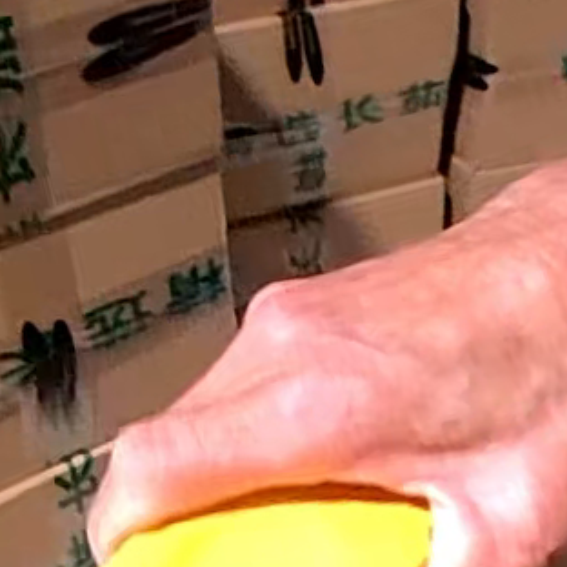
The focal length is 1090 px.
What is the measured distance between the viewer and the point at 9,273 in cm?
61.5

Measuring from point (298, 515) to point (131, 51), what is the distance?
40.1cm

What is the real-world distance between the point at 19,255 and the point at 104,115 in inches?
3.67

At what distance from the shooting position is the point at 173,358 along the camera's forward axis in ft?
2.386

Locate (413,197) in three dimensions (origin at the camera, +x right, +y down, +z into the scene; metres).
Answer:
(0.116, -0.078, 1.017)

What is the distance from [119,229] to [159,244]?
3.3cm

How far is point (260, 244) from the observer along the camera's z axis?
97.5 centimetres

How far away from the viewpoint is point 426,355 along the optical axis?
0.240m

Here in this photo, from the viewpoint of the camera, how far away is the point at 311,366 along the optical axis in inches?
9.40

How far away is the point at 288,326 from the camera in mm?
247

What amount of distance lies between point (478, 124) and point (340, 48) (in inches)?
6.33

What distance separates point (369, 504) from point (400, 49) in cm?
73.1

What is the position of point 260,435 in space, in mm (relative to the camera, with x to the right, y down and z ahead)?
(-5, 32, 234)

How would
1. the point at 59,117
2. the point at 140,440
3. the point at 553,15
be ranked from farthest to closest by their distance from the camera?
the point at 553,15 → the point at 59,117 → the point at 140,440

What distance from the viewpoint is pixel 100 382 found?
0.696 m

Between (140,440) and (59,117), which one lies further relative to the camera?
(59,117)

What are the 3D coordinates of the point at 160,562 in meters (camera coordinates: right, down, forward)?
(-0.026, 0.060, 0.235)

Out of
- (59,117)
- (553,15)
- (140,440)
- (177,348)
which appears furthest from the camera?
(553,15)

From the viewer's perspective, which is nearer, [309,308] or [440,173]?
[309,308]

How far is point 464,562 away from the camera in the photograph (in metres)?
0.235

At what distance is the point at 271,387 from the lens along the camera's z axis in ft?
0.782

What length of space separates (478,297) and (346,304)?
0.029 metres
